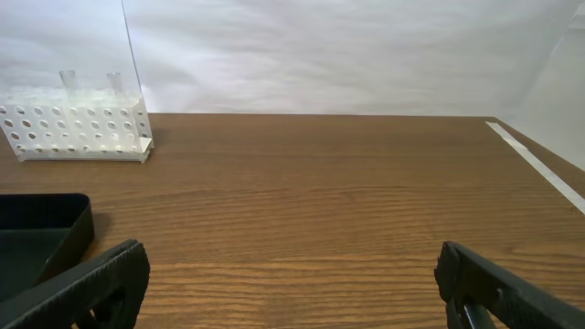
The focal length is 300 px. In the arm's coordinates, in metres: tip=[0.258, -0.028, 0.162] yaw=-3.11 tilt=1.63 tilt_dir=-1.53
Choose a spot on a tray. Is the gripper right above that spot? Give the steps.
Tray: at (46, 219)
Spot straight below the gripper: below the image
Error right in the image ~ -0.269 m
Error up in the image ~ 0.155 m
Image right, in the arm's axes = (cos(yaw), sin(yaw)) = (cos(-3.11), sin(-3.11)) = (-1.000, -0.032)
Image up, in the arm's axes = (-sin(yaw), cos(yaw)) = (0.032, -1.000)
Move = error right * image right + error up * image up = -0.269 * (-1.000, -0.032) + 0.155 * (0.032, -1.000) = (0.274, -0.146) m
Target = tip + move = (0.258, -0.028) + (0.274, -0.146) = (0.532, -0.174) m
Distance to move = sqrt(0.274**2 + (-0.146)**2) = 0.310 m
Lined up (within 0.02 m)? 0.310 >= 0.02, so no
